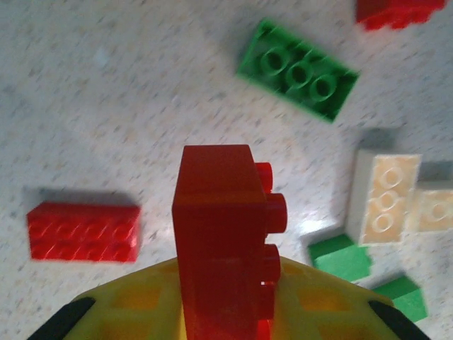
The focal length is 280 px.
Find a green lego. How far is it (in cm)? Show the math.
Pixel: (280, 61)
Endpoints: (283, 97), (311, 46)
Apparent span = √((311 − 283)² + (97 − 46)²) = 58 px
Physical span ≈ 3.0 cm
Distance = focal length × physical span ÷ apparent span = 280 × 3.0 ÷ 58 = 14.5 cm
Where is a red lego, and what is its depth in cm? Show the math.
Pixel: (65, 231)
Endpoints: (82, 260), (84, 204)
Apparent span = √((84 − 82)² + (260 − 204)²) = 56 px
Physical span ≈ 3.4 cm
Distance = focal length × physical span ÷ apparent span = 280 × 3.4 ÷ 56 = 17.0 cm
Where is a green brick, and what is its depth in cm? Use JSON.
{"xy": [405, 293], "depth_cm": 21.5}
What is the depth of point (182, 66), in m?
0.165
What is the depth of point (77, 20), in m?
0.152
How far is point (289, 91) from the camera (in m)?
0.157
